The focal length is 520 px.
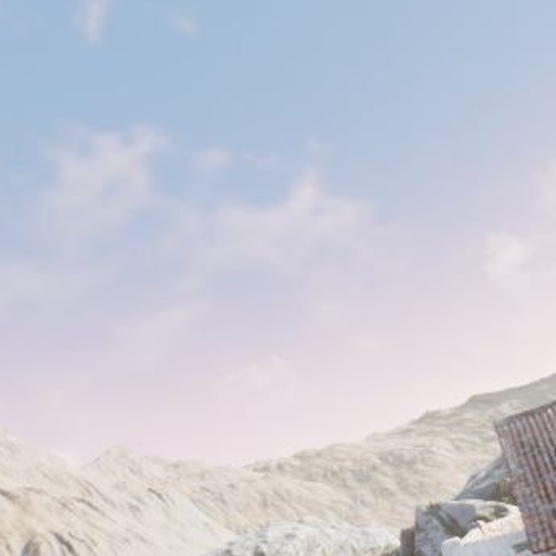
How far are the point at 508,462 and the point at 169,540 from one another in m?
73.4

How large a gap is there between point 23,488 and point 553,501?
77912 millimetres

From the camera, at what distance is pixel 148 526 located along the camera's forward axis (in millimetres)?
82795

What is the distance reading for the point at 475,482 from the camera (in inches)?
1225

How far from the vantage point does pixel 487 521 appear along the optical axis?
2574cm

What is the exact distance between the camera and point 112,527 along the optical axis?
69754mm

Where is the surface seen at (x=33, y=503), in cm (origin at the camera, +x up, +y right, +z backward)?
(-2794, -2928, -6944)

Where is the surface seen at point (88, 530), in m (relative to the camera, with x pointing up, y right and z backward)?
(-29.86, -21.46, -65.21)

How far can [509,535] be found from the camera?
16.5 m

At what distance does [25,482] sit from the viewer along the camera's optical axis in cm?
8141

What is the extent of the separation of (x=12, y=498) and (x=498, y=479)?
205 ft

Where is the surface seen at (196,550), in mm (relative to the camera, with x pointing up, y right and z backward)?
(-40472, -11048, -79739)

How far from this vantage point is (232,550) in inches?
1483

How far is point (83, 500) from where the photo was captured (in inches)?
3005

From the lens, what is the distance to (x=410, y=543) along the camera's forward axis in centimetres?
2904
